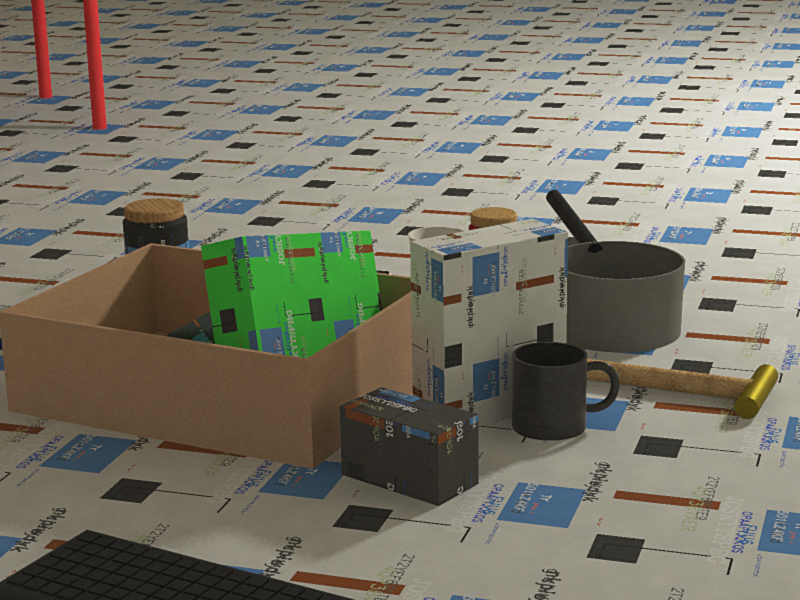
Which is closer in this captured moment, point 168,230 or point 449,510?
point 449,510

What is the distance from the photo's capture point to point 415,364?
1.863 metres

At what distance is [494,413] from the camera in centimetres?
186.2

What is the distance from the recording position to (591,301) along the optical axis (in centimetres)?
206.2

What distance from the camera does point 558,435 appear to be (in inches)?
71.36

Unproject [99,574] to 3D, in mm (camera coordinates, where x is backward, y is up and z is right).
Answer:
(-1500, -245, -269)

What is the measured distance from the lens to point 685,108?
3460 millimetres

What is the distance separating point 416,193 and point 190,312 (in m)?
0.782

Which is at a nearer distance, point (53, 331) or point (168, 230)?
point (53, 331)

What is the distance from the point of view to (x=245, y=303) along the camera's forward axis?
1.802 meters

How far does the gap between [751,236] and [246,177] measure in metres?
0.914

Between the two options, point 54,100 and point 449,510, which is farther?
point 54,100

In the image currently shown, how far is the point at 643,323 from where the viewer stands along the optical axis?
2.065 metres

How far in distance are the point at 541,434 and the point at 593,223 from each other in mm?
879

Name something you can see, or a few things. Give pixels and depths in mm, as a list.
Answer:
- mug [554, 390]: 1796 mm
- hammer [698, 383]: 1919 mm

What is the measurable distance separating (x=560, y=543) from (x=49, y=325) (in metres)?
0.641

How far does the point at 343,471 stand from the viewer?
1.734 meters

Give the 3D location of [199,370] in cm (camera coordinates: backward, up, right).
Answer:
(-178.4, -7.5, -21.3)
